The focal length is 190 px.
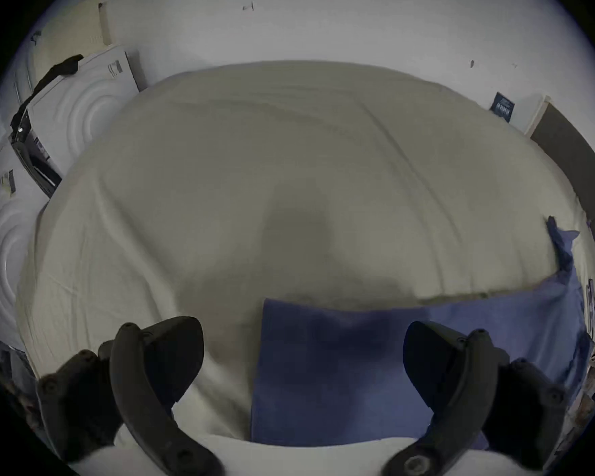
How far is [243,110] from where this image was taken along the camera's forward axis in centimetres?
24.4

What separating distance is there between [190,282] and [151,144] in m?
0.26

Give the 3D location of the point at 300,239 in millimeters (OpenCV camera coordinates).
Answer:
(2, 1, 139)

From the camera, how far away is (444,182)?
16.8cm

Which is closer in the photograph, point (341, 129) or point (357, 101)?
point (341, 129)

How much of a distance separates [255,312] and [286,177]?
0.383 feet

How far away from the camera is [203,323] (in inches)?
4.40

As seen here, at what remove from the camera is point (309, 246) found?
137mm

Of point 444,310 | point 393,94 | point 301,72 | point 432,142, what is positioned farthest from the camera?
point 301,72

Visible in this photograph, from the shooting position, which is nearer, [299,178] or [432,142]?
[299,178]

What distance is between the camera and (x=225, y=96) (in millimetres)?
288

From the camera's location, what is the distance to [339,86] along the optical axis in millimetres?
308

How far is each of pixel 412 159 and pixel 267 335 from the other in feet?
0.75

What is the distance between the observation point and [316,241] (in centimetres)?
13.8

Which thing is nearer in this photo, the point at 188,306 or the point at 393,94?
the point at 188,306

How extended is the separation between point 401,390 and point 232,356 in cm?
11.0

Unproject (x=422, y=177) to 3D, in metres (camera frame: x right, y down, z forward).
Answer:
(0.134, -0.066, 0.171)

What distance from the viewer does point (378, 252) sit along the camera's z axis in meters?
0.13

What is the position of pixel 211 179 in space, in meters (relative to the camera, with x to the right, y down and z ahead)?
(-0.085, -0.057, 0.172)

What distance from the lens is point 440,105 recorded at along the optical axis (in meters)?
0.31

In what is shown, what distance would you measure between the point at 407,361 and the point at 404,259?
0.254 ft

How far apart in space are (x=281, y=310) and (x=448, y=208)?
182mm

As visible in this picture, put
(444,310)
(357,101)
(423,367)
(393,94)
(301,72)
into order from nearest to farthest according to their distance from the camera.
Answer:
1. (423,367)
2. (444,310)
3. (357,101)
4. (393,94)
5. (301,72)
